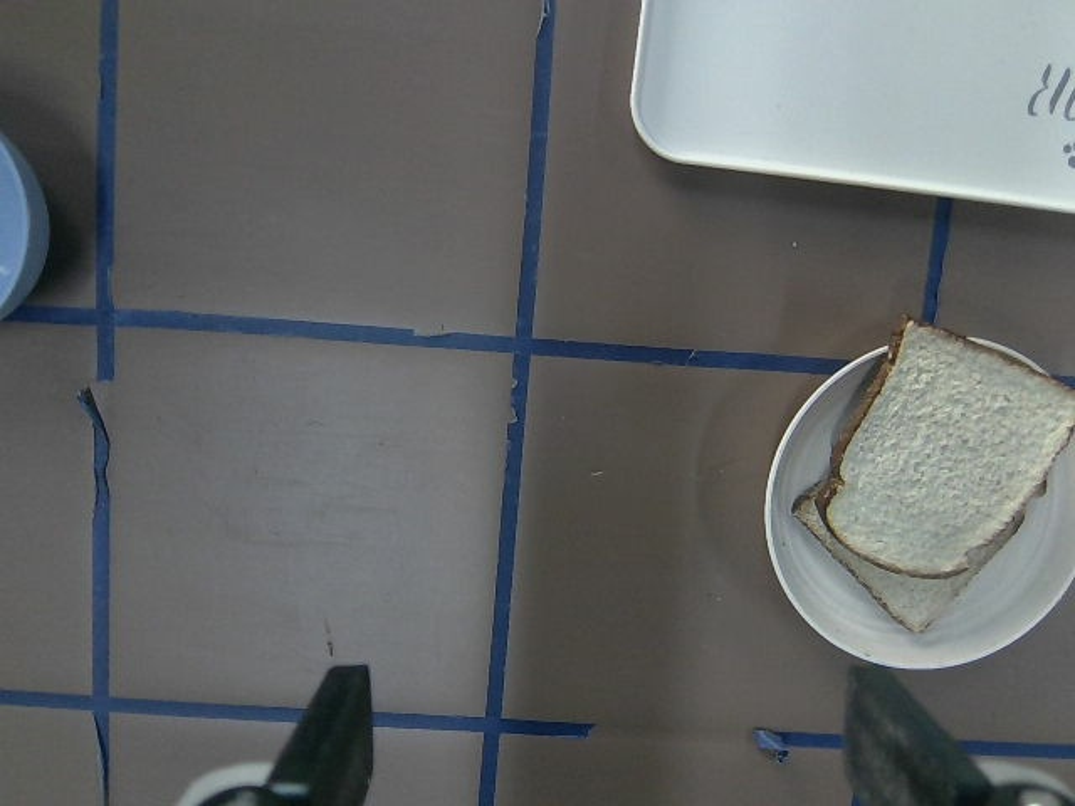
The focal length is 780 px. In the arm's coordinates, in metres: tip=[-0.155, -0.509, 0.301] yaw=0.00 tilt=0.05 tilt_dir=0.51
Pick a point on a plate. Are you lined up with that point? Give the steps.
Plate: pixel (1025, 580)
Where the gripper would land: (543, 456)
Error right in the image ≈ 0.297 m
Error up in the image ≈ -0.086 m
Image right, in the arm's axes = (cos(yaw), sin(yaw)) = (cos(0.00), sin(0.00)) = (1.000, 0.000)
Image up, in the arm's axes = (-sin(yaw), cos(yaw)) = (0.000, 1.000)
Move = error right * image right + error up * image up = 0.297 * (1.000, 0.000) + (-0.086) * (0.000, 1.000) = (0.297, -0.086) m
Target = tip + move = (-0.155, -0.509) + (0.297, -0.086) = (0.142, -0.595) m
Distance to move = sqrt(0.297^2 + (-0.086)^2) = 0.309 m
Lined up (within 0.02 m)? 0.309 >= 0.02, so no
